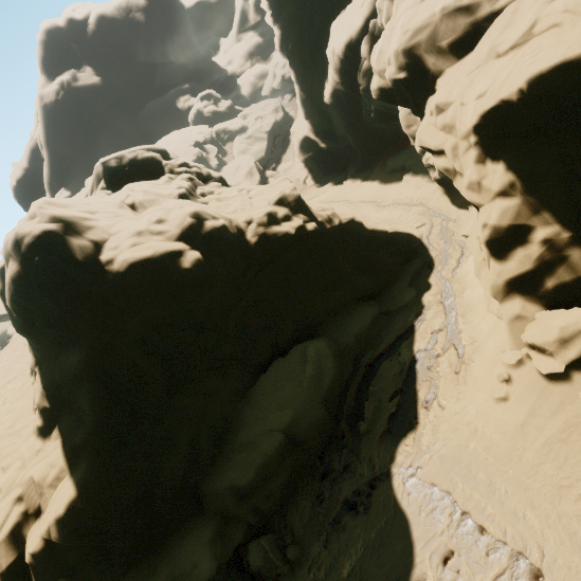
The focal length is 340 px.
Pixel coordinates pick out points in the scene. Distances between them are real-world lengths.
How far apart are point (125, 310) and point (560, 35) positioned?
13.8 metres

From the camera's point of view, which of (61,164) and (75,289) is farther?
(61,164)

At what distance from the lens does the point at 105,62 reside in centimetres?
7493

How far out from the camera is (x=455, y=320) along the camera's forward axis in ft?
41.2

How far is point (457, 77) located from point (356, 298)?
9.07 metres

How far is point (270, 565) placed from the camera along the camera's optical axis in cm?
954

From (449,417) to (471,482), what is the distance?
1.98 m

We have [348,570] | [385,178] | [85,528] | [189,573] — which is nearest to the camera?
[348,570]

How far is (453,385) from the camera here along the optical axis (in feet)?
35.6

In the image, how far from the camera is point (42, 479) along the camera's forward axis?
1006cm

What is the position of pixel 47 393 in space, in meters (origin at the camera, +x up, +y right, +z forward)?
(-3.46, -8.09, 11.21)

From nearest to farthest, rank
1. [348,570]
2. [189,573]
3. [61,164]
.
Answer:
[348,570]
[189,573]
[61,164]

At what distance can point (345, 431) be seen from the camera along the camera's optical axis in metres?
12.0

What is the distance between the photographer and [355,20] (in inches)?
913

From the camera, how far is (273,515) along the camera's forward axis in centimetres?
1087

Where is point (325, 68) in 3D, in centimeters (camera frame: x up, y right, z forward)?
(2015, 323, 3212)

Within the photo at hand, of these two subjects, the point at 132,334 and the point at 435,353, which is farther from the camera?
the point at 435,353

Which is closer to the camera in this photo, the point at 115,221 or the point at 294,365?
the point at 115,221

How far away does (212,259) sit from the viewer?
1103 centimetres

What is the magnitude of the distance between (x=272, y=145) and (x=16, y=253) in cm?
5214

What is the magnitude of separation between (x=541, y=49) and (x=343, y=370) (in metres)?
11.2

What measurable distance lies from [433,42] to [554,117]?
17.9ft

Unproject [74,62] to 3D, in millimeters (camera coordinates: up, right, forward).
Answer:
(46962, -44816, 73979)
